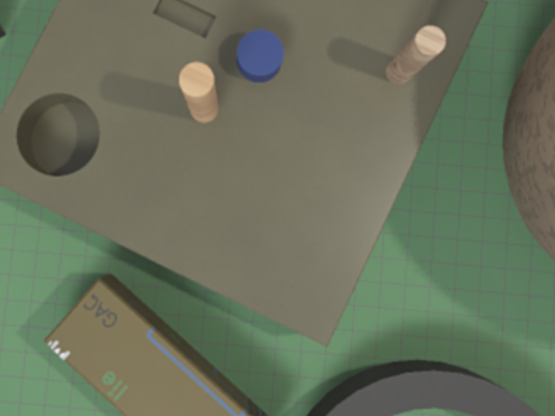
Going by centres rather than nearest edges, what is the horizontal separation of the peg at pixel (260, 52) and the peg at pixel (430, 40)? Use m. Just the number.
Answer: 0.045
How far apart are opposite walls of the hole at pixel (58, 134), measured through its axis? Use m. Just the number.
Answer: 0.027
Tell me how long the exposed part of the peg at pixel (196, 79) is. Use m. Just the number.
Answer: 0.053
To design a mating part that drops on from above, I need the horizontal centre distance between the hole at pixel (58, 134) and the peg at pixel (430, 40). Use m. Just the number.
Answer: 0.112
